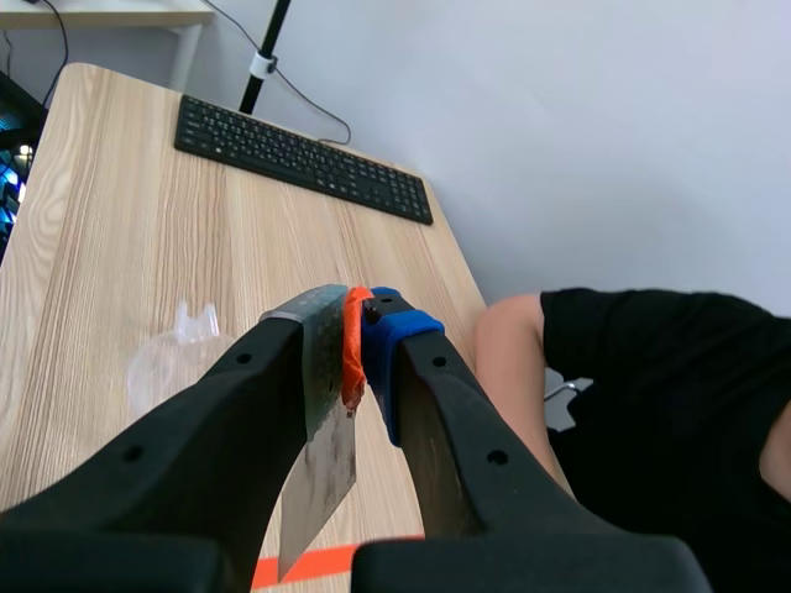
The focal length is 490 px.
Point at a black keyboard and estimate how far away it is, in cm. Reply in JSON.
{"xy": [226, 136], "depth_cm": 68.3}
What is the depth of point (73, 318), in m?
0.420
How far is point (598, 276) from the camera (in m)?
0.854
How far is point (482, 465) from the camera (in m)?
0.065
